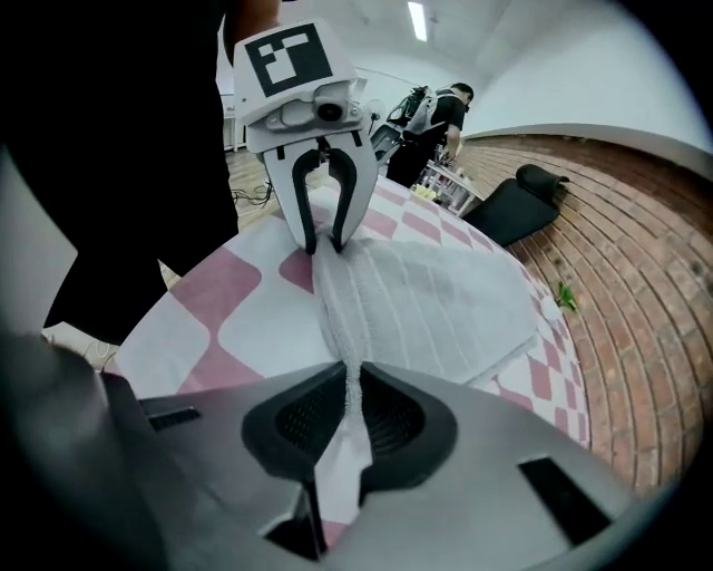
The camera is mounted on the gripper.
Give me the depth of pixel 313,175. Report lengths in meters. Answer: Roughly 2.121 meters from the viewpoint.
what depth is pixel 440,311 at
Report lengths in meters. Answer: 0.160 meters.
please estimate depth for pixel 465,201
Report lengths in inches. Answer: About 51.4 inches from the camera.
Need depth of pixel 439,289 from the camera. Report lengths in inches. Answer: Looks like 7.0 inches.
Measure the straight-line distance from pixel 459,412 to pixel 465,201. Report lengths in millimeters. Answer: Looks like 1745 millimeters.
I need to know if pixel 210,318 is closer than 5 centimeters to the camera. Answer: No.
